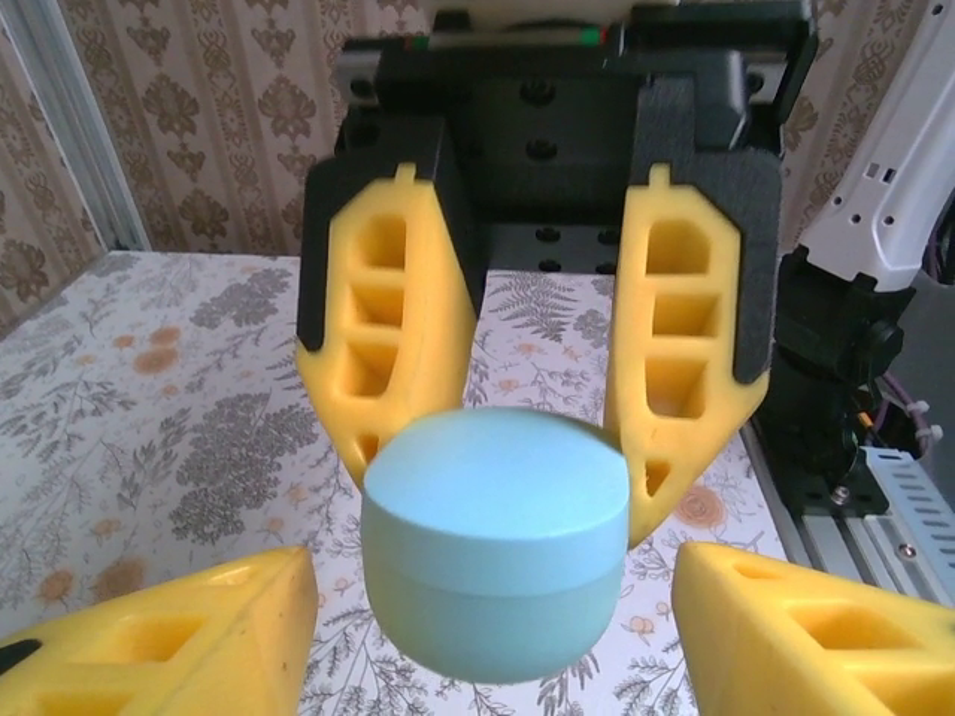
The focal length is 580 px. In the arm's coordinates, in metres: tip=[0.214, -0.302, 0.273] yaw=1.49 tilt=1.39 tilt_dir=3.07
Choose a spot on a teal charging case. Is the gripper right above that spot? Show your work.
Teal charging case: at (496, 506)
Going straight down, the gripper lands at: (493, 571)
Error right in the image: about 0.001 m
Error up in the image: about -0.006 m, after correcting for the viewing angle (in raw pixels, the point is above the landing spot)
Image right, in the arm's axes = (cos(yaw), sin(yaw)) = (cos(1.49), sin(1.49)) = (0.081, 0.997)
Image up, in the arm's axes = (-sin(yaw), cos(yaw)) = (-0.997, 0.081)
Move = error right * image right + error up * image up = 0.001 * (0.081, 0.997) + (-0.006) * (-0.997, 0.081) = (0.006, 0.001) m
New position = tip + move = (0.214, -0.302) + (0.006, 0.001) = (0.220, -0.301) m
Length of the move = sqrt(0.006^2 + 0.001^2) = 0.006 m
Lined up (within 0.02 m)? 0.006 < 0.02, so yes
